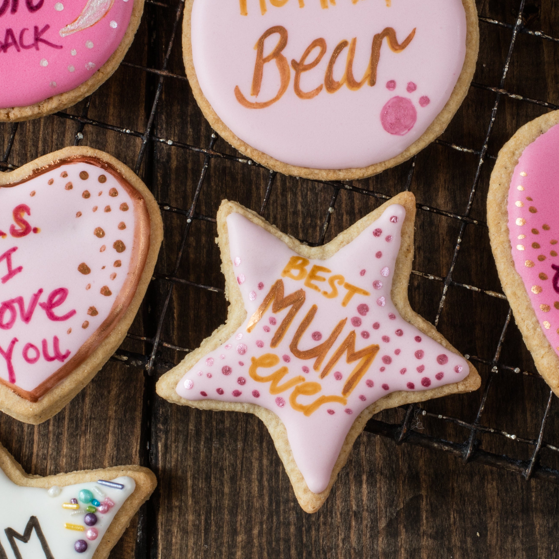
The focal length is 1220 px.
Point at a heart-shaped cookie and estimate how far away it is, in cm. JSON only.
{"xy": [20, 270], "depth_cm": 31.7}
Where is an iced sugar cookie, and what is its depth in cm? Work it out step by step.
Location: (319, 339)
Opposite edges: (259, 416), (412, 195)
Span in pixels = sqrt((412 - 259)^2 + (416 - 195)^2) = 269 px
Real span ≈ 7.0 cm
Distance from the camera = focal length * real span / span in pixels = 1220 * 7.0 / 269 = 31.7 cm
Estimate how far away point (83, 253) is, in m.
0.318
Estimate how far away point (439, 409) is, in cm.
34.0
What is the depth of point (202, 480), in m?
0.339
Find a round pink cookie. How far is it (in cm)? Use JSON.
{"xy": [329, 34], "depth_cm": 32.1}
